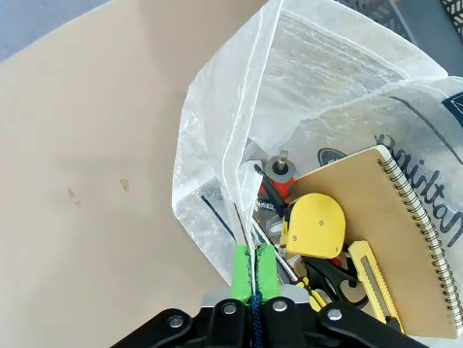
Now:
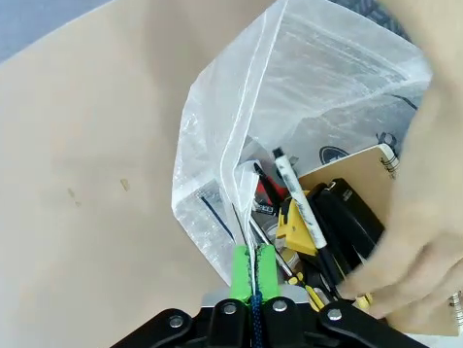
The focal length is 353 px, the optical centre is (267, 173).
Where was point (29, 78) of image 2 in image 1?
[29, 78]
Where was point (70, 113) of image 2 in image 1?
[70, 113]
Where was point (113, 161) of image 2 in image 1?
[113, 162]
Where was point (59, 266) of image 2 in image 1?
[59, 267]
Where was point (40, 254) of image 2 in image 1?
[40, 254]
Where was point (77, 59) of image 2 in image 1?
[77, 60]
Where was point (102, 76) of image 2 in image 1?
[102, 76]
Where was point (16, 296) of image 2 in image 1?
[16, 297]
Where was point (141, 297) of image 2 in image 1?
[141, 298]
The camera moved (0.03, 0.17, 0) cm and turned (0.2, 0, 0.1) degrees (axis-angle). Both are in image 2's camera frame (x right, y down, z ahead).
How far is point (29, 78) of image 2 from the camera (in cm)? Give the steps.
In image 1: (29, 78)
Lens distortion: too large to triangulate
Estimated depth: about 31.6 cm
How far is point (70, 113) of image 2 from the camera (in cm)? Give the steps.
In image 1: (70, 113)
Lens distortion: too large to triangulate
Estimated depth: about 32.9 cm
